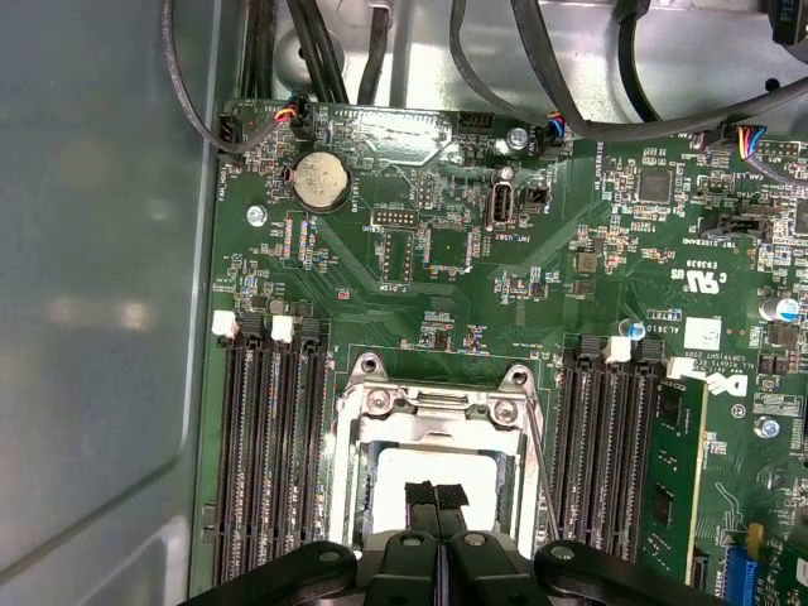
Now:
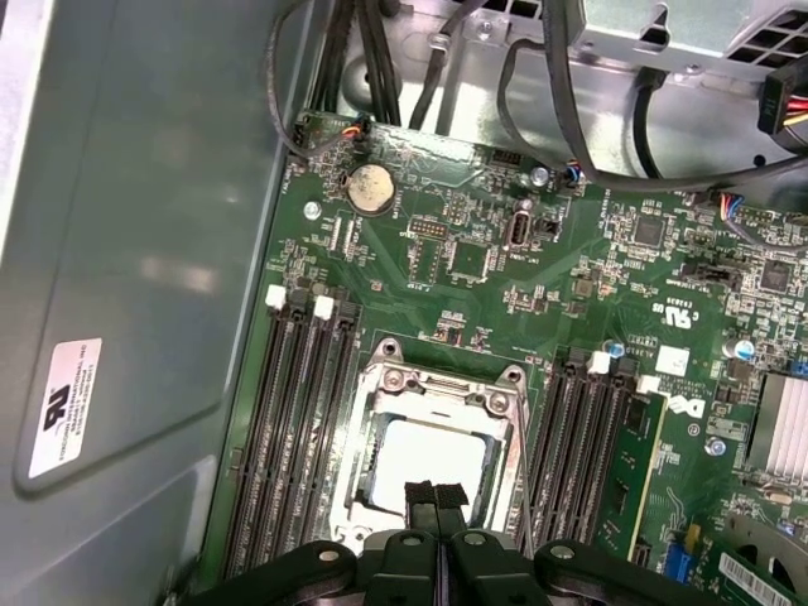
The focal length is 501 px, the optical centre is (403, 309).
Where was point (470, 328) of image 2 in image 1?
[460, 329]
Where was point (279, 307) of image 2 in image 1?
[231, 335]
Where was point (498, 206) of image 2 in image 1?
[473, 180]
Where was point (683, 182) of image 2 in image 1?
[688, 121]
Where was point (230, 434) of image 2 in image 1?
[199, 489]
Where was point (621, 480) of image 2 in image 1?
[663, 485]
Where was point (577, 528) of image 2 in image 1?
[617, 544]
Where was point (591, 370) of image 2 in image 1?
[610, 359]
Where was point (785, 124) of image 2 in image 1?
[806, 30]
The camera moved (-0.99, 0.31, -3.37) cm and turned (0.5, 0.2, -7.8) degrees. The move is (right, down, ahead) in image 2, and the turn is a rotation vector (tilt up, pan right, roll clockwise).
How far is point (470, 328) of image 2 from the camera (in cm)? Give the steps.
Same point in image 1: (460, 329)
Lens distortion: small
With the camera's turn undone = (460, 329) rotated by (-0.5, -0.2, 7.8) degrees = (455, 341)
Disparity in x = 455 − 470 = -15 px
Pixels from centre = 455 − 403 = 52 px
Depth = (focal length × move right − pixels from centre × move ahead) / disparity = (501 × (-0.99) − 52 × (-3.37)) / (-15) = (-495.99 − (-175.24)) / (-15) = -320.75 / (-15) = 21.4 cm
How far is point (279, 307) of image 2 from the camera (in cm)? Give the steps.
Same point in image 1: (231, 335)
Lens distortion: small
With the camera's turn undone = (231, 335) rotated by (-0.5, -0.2, 7.8) degrees = (227, 316)
Disparity in x = 227 − 279 = -52 px
Pixels from centre = 227 − 403 = -176 px
Depth = (focal length × move right − pixels from centre × move ahead) / disparity = (501 × (-0.99) − (-176) × (-3.37)) / (-52) = (-495.99 − 593.12) / (-52) = -1089.11 / (-52) = 20.9 cm
